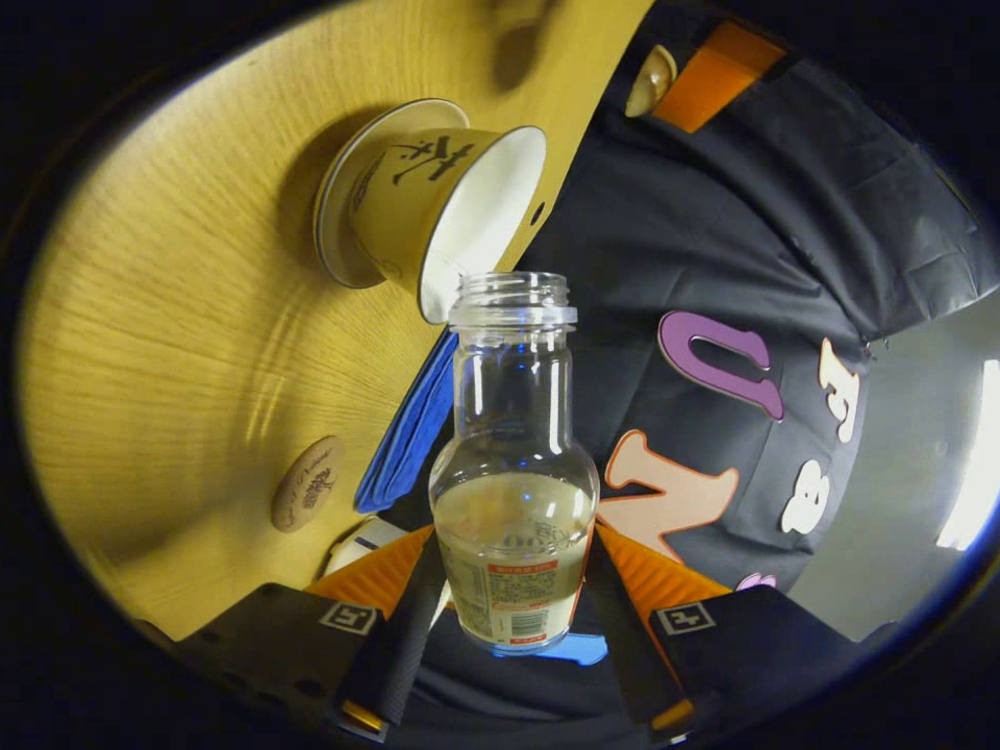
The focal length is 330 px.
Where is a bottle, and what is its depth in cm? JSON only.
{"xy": [515, 491], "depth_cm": 9.3}
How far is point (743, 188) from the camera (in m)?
0.589
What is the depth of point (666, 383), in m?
0.644
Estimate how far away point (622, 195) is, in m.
0.712
